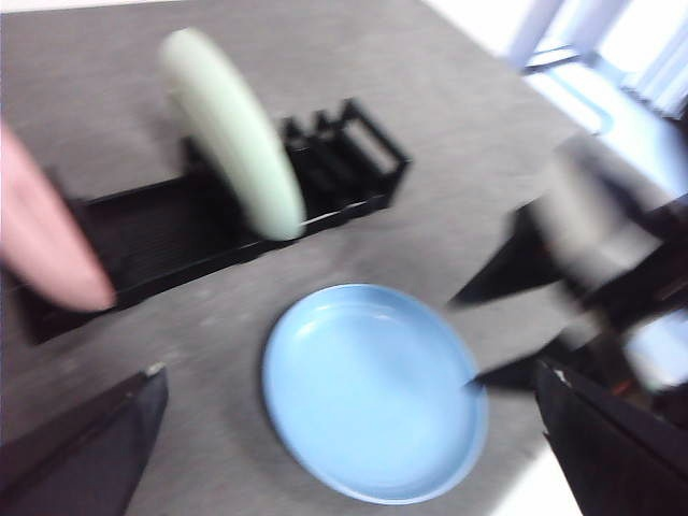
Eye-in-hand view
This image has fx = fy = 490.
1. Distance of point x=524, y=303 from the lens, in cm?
58.0 centimetres
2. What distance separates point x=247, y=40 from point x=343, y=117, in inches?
10.2 inches
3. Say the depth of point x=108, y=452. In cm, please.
9.8 centimetres
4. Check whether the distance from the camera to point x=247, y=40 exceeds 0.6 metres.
Yes
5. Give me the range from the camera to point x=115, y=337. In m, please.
0.410 metres
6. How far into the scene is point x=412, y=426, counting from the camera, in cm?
43.4 centimetres
